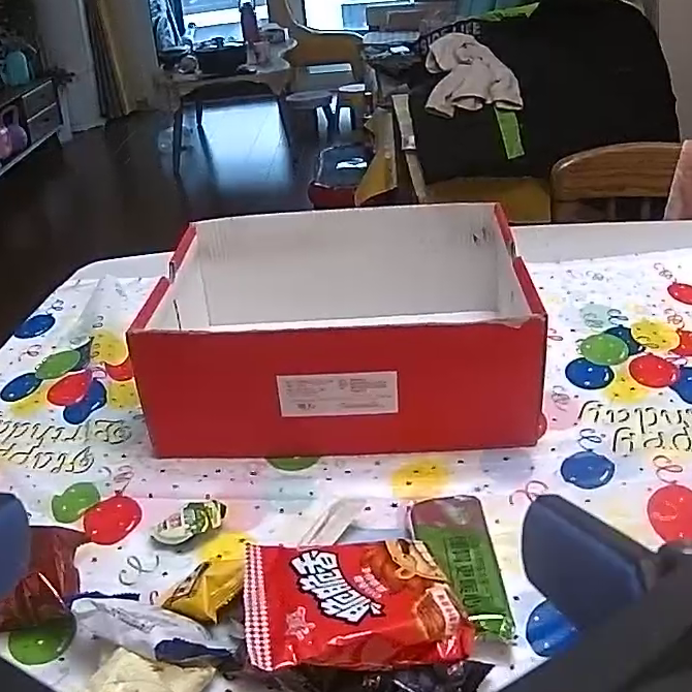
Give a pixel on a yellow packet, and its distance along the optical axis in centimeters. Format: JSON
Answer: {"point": [203, 585], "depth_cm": 41.5}
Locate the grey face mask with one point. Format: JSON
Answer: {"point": null}
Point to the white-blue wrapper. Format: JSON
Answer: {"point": [142, 626]}
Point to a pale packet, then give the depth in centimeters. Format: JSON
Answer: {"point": [142, 683], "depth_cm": 34.1}
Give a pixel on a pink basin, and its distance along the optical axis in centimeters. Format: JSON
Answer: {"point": null, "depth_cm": null}
